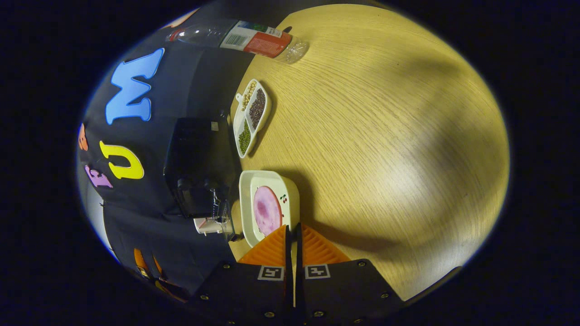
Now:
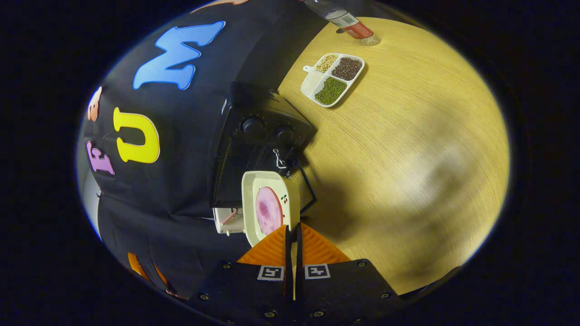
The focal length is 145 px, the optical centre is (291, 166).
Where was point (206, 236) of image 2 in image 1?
[194, 232]
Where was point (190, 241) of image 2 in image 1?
[182, 237]
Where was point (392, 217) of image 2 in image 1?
hidden
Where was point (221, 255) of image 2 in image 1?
[209, 249]
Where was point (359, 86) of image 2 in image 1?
[265, 136]
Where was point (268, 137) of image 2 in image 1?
[201, 183]
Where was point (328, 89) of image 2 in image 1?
[245, 133]
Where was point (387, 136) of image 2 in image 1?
hidden
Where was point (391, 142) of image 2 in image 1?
hidden
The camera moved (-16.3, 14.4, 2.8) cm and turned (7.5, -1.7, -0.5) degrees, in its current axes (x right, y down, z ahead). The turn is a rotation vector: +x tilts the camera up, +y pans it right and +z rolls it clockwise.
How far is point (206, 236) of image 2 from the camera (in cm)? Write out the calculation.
Same point in image 1: (194, 232)
Lens distortion: too large to triangulate
Depth ≈ 69.3 cm
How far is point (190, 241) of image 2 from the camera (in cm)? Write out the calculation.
Same point in image 1: (182, 237)
Lens distortion: too large to triangulate
Depth ≈ 64.8 cm
